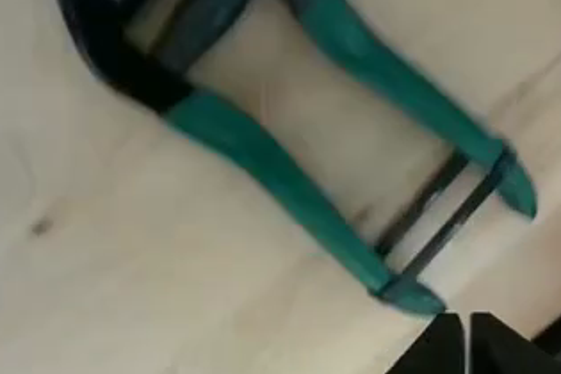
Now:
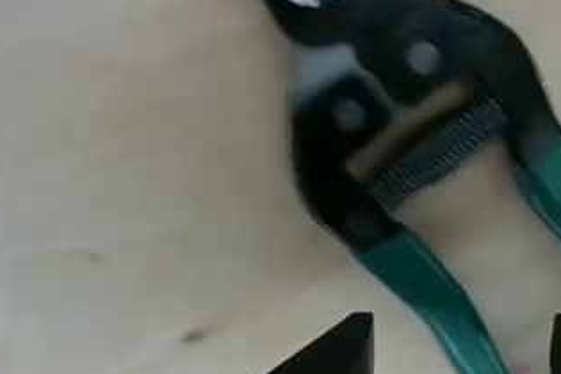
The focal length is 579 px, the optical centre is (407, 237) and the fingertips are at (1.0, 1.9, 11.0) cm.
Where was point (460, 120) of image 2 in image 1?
out of view
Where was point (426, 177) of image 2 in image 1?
[206, 35]
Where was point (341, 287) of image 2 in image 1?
[169, 157]
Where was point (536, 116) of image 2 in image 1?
out of view
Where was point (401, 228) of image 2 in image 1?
[197, 88]
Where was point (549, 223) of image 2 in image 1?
[343, 68]
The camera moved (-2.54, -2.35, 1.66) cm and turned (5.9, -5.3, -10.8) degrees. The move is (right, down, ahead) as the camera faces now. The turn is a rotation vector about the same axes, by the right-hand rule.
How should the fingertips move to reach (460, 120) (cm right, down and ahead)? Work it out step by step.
Match in image 1: out of view, so can't triangulate
Estimated depth ≈ 10.2 cm
Right of the camera = (x - centre x) * depth / focal length = (460 - 407) * 10.2 / 579 = 0.9 cm
Down from the camera = (y - centre y) * depth / focal length = (120 - 237) * 10.2 / 579 = -2.1 cm
From the fingertips = (right, down, depth) - fingertips = (0.9, -2.1, 10.2) - (1.0, 1.9, 11.0) = (-0.1, -4.0, -0.8) cm
Is that point where the fingertips would close? no
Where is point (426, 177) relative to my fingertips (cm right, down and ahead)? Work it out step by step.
Match in image 1: (206, 35)
Lens distortion: small
With the camera's turn undone = (206, 35) rotated by (-5.9, 5.3, 10.8) degrees = (303, 76)
Disparity in x = 303 - 426 = -123 px
Pixels from centre = 303 - 407 = -104 px
Depth = (focal length * move right - pixels from centre * move ahead) / disparity = (579 * (-2.54) - (-104) * 1.66) / (-123) = (-1470.66 - (-172.64)) / (-123) = -1298.02 / (-123) = 10.6 cm
Right of the camera = (x - centre x) * depth / focal length = (426 - 407) * 10.6 / 579 = 0.3 cm
Down from the camera = (y - centre y) * depth / focal length = (177 - 237) * 10.6 / 579 = -1.1 cm
From the fingertips = (right, down, depth) - fingertips = (0.3, -1.1, 10.6) - (1.0, 1.9, 11.0) = (-0.7, -3.0, -0.4) cm
Is that point where the fingertips would close? no
